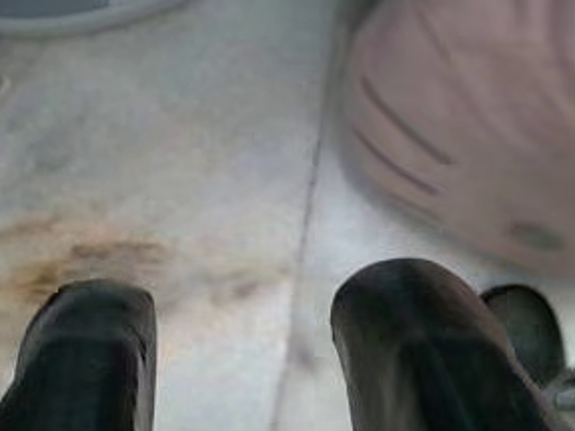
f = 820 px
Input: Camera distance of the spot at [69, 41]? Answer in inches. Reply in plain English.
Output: Looking through the camera, the spot at [69, 41] is about 24.7 inches away.
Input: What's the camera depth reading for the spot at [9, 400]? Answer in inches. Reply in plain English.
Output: Measured from the camera, the spot at [9, 400] is 2.7 inches away.
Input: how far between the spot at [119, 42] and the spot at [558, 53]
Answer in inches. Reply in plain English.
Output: The spot at [119, 42] and the spot at [558, 53] sit about 14.4 inches from each other.
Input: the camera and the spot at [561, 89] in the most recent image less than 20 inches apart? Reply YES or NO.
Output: YES
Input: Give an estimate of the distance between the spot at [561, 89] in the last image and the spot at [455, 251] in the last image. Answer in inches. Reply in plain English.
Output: Measured in 3D, the distance from the spot at [561, 89] in the last image to the spot at [455, 251] in the last image is 10.4 inches.
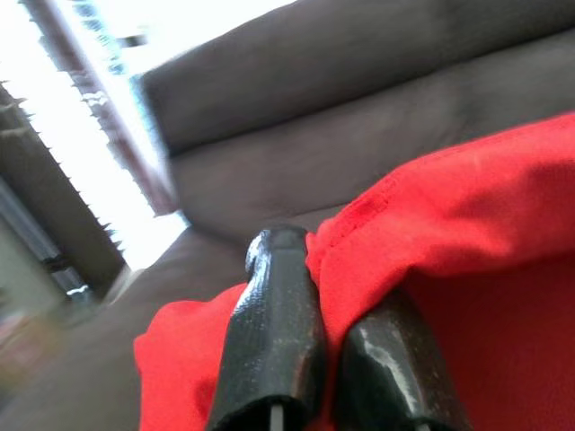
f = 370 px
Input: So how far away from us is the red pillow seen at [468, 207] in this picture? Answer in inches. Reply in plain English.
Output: The red pillow seen at [468, 207] sits 2.4 inches from the camera.
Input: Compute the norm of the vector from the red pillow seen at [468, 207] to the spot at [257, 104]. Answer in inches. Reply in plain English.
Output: The red pillow seen at [468, 207] and the spot at [257, 104] sit about 29.4 inches from each other.
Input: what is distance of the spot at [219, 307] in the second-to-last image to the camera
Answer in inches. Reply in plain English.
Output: In camera coordinates, the spot at [219, 307] in the second-to-last image has a depth of 24.6 inches.
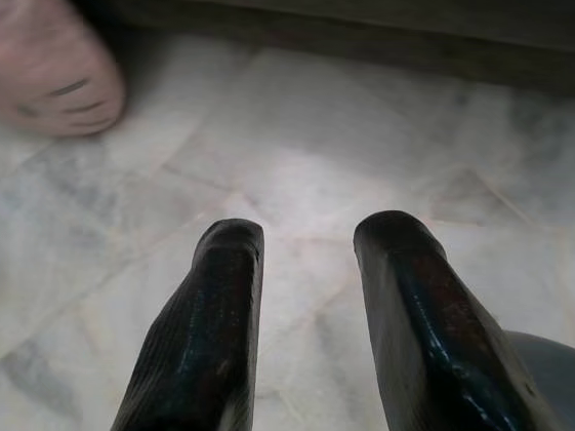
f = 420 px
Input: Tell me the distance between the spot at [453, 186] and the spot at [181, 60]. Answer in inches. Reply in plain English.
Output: In the real scene, the spot at [453, 186] and the spot at [181, 60] are separated by 21.7 inches, point to point.
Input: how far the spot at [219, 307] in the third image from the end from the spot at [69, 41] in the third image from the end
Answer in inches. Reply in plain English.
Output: The distance of the spot at [219, 307] in the third image from the end from the spot at [69, 41] in the third image from the end is about 9.4 inches.
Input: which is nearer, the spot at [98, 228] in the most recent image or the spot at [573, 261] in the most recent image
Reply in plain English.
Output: Of the spot at [98, 228] in the most recent image and the spot at [573, 261] in the most recent image, the one in front from the camera's view is the spot at [573, 261] in the most recent image.
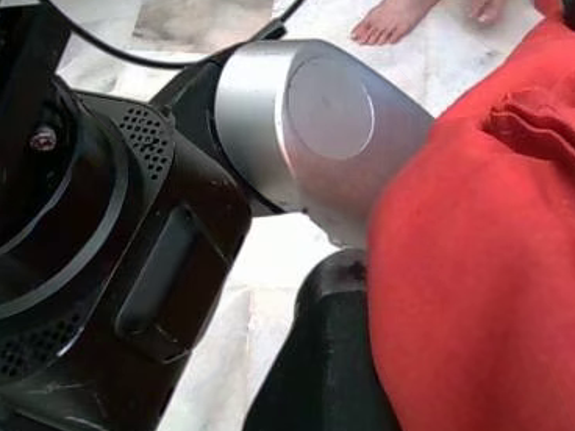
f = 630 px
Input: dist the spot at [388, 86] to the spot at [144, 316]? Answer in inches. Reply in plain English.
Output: The estimated distance from the spot at [144, 316] to the spot at [388, 86] is 7.0 inches.
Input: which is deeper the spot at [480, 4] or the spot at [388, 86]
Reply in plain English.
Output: For the spot at [480, 4] versus the spot at [388, 86], the deeper object is the spot at [480, 4].
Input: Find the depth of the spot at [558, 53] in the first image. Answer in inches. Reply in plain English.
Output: The distance from the camera to the spot at [558, 53] in the first image is 14.0 inches.
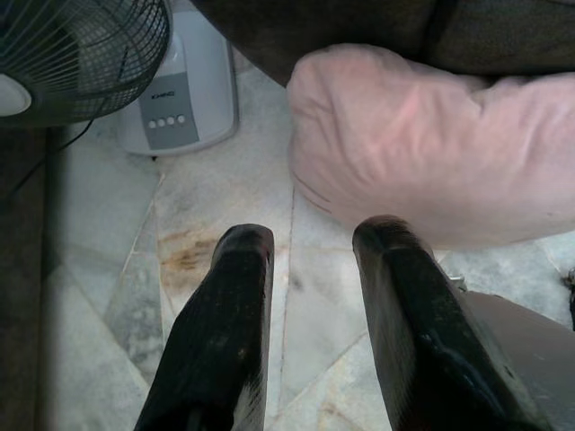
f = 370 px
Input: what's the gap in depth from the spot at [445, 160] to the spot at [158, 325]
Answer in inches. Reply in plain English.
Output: The additional distance from the camera to the spot at [158, 325], beyond the spot at [445, 160], is 13.8 inches.
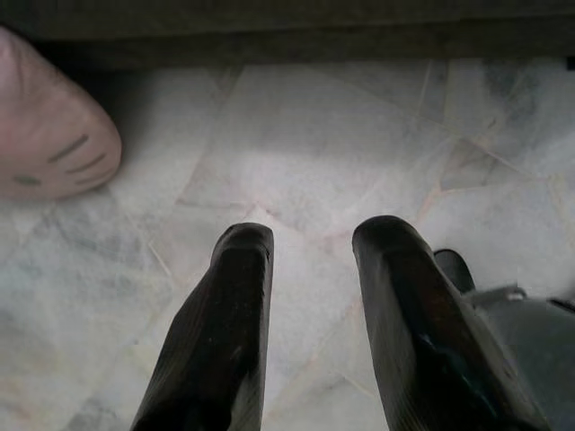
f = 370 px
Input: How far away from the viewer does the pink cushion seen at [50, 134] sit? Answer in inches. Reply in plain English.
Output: The distance between the lens and the pink cushion seen at [50, 134] is 20.6 inches.
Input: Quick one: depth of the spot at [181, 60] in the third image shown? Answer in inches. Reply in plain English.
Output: From where the picture was taken, the spot at [181, 60] in the third image shown is about 31.5 inches away.
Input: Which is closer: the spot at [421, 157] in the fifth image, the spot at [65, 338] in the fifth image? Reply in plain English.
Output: Between the spot at [421, 157] in the fifth image and the spot at [65, 338] in the fifth image, the lens is nearest to the spot at [421, 157] in the fifth image.
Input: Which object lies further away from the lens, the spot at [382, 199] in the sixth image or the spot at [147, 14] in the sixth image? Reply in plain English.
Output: Between the spot at [382, 199] in the sixth image and the spot at [147, 14] in the sixth image, the more distant from the lens is the spot at [382, 199] in the sixth image.
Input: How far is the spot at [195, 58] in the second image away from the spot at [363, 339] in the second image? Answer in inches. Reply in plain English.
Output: The straight-line distance between the spot at [195, 58] in the second image and the spot at [363, 339] in the second image is 33.8 inches.
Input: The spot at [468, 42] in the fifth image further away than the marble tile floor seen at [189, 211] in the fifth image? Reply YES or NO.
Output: NO
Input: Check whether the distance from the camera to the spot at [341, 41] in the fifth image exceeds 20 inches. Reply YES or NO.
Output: NO
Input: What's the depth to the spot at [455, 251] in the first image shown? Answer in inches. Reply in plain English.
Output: The spot at [455, 251] in the first image shown has a depth from the camera of 24.3 inches.
